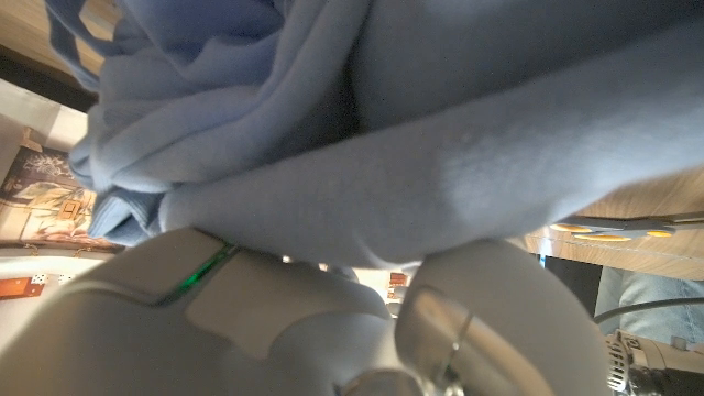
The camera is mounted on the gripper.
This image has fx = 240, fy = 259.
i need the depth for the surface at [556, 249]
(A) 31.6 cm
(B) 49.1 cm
(B)
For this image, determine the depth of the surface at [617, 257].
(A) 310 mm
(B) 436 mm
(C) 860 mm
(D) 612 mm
(B)
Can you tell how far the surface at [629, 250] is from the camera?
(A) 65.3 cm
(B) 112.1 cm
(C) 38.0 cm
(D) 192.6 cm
(C)
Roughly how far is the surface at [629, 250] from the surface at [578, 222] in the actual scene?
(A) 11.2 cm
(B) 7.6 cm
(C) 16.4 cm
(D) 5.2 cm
(C)
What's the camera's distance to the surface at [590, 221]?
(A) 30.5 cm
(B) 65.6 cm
(A)
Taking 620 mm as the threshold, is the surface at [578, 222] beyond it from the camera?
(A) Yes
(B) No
(B)
